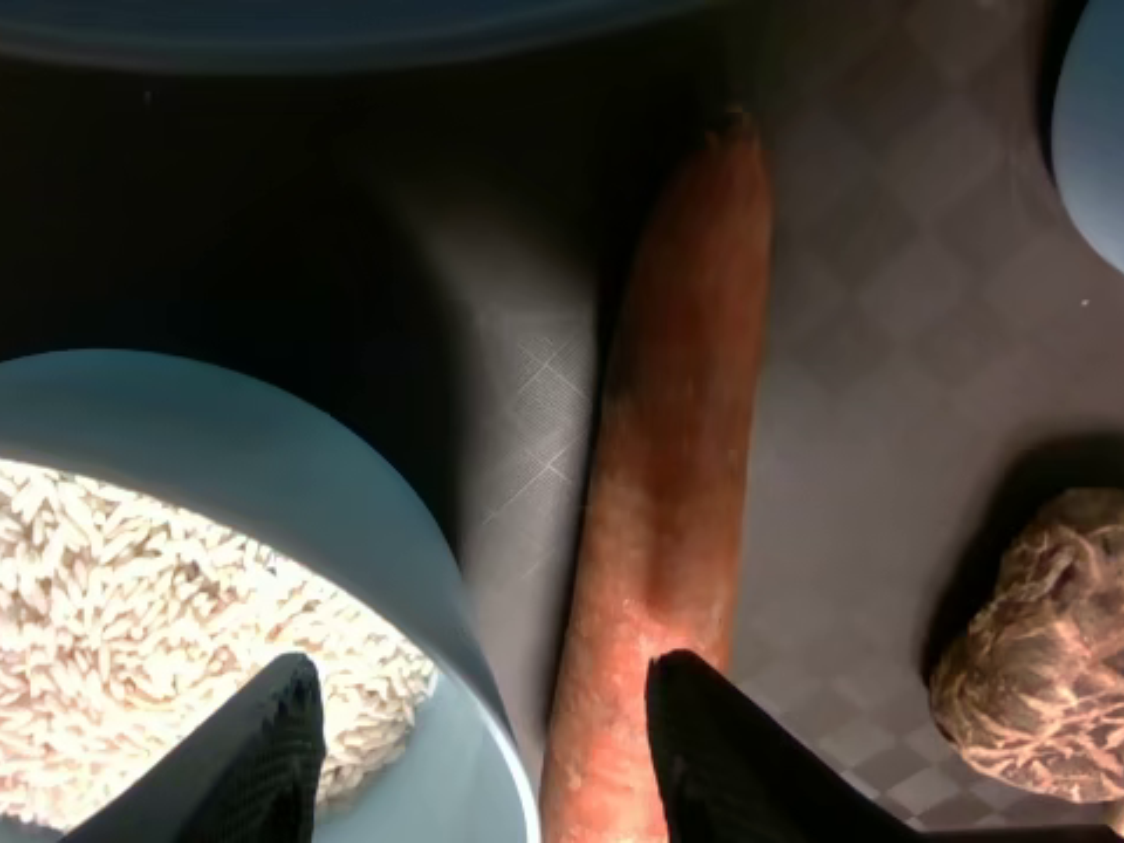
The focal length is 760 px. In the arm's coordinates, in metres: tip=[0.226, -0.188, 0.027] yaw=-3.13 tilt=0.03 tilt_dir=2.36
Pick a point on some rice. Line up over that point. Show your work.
Rice: at (76, 612)
Going straight down, the gripper lands at: (475, 525)
Gap right in the picture ≈ -0.063 m
Gap up in the picture ≈ -0.008 m
Picture right, in the arm's axes = (cos(yaw), sin(yaw)) = (cos(-3.13), sin(-3.13)) = (-1.000, -0.012)
Picture up, in the arm's axes = (-sin(yaw), cos(yaw)) = (0.012, -1.000)
Move = gap right × picture right + gap up × picture up = -0.063 × (-1.000, -0.012) + (-0.008) × (0.012, -1.000) = (0.063, 0.009) m
Target = tip + move = (0.226, -0.188) + (0.063, 0.009) = (0.289, -0.179) m
Distance to move = √(0.063² + 0.009²) = 0.064 m
Lined up to begin with (within 0.02 m)? 0.064 ≥ 0.02, so no
